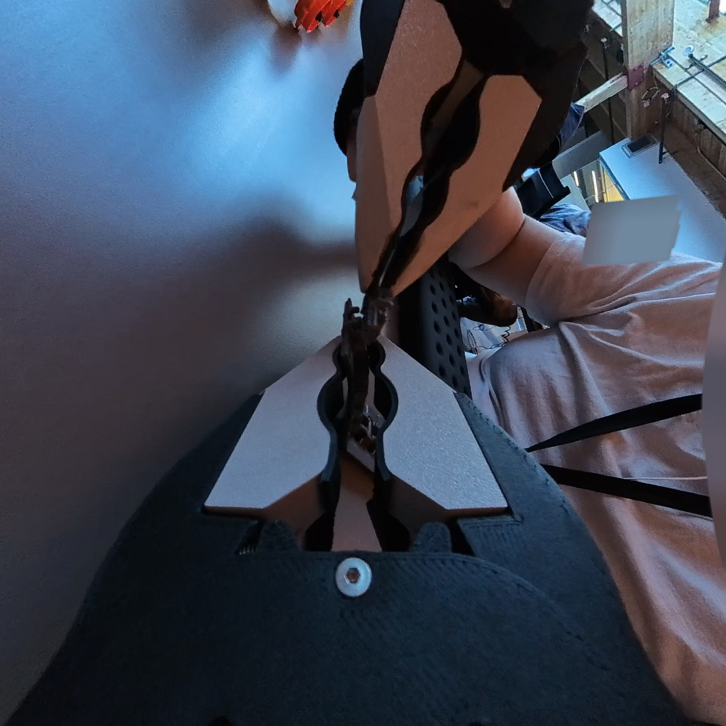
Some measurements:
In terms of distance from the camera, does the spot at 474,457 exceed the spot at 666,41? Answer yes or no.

No

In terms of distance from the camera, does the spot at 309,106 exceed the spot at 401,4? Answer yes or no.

Yes

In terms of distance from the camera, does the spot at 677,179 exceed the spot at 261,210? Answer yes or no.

Yes

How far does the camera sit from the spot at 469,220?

12.0 cm

